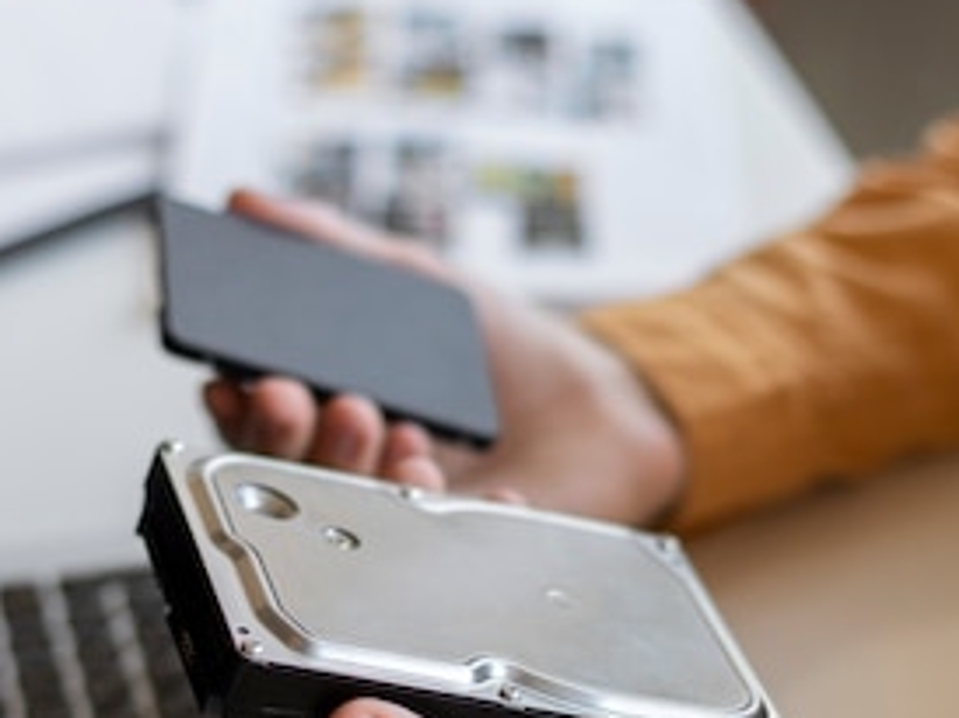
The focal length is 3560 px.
| the document on desk seen at (470, 113) range from camera | 124 centimeters. |
| measured depth of the metal top cover of hard drive | 83 centimeters. |
| pixel (271, 548) camera distance | 82 centimeters. |
| distance camera to pixel (624, 1) | 132 centimeters. |
